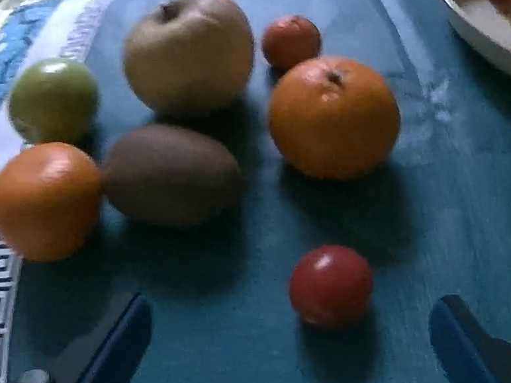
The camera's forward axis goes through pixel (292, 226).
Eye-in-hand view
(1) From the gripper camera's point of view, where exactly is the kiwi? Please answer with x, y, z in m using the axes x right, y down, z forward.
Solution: (-0.050, -0.005, 0.164)
